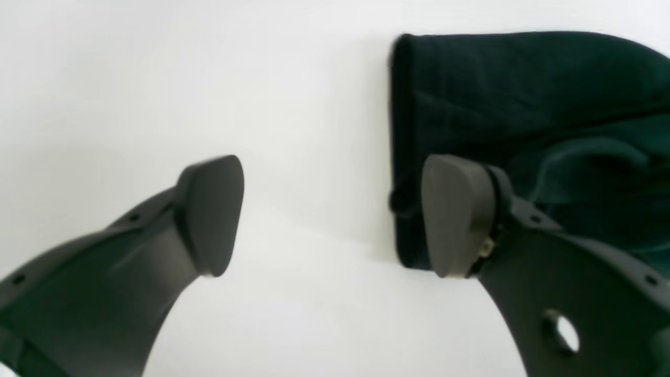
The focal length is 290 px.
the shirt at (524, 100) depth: 0.144m
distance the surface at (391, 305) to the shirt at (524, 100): 0.134m
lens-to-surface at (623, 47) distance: 0.159m
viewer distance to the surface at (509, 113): 0.144m
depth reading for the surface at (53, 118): 0.155m
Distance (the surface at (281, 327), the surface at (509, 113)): 0.171m
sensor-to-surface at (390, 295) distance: 0.171m
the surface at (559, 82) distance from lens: 0.152m
